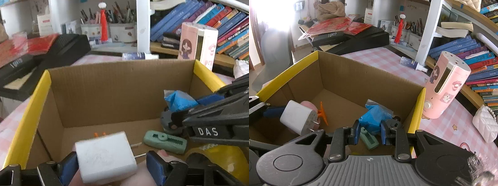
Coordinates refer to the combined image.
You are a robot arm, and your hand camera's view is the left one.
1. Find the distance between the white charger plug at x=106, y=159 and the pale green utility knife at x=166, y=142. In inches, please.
5.5 inches
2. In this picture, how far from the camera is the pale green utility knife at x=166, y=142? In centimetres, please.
24.3 centimetres
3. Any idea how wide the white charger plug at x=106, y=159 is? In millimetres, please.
46 millimetres
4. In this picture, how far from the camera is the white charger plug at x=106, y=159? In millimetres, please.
133 millimetres
